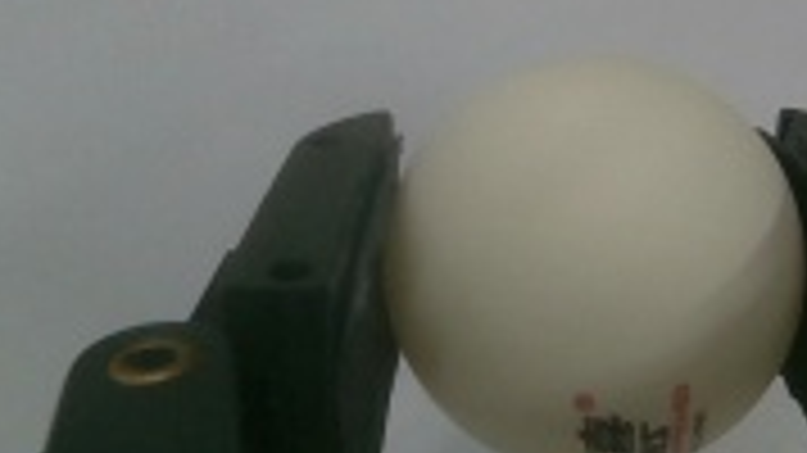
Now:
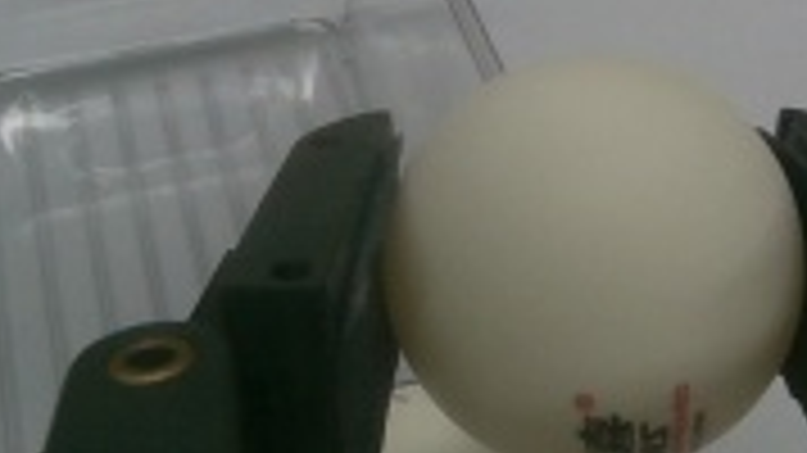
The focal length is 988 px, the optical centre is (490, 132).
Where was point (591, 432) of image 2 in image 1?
on the gripper
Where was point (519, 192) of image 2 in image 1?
moved
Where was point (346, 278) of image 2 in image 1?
on the gripper
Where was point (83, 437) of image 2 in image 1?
on the gripper
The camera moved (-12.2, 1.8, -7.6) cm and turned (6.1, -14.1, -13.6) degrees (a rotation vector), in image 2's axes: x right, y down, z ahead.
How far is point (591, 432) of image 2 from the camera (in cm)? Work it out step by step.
In image 1: it moves with the camera, so can't triangulate
Estimated depth: about 7.3 cm
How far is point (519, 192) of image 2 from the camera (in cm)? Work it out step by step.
In image 1: it moved, so can't triangulate
Estimated depth: about 6.9 cm
